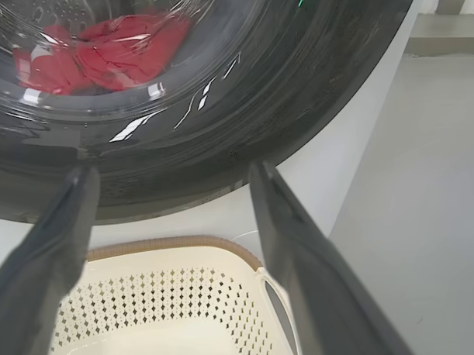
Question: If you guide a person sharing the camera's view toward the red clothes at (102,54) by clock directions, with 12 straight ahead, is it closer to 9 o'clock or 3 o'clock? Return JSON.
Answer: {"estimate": "9 o'clock"}

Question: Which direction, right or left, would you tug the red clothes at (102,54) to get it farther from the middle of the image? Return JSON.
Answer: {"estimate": "left"}

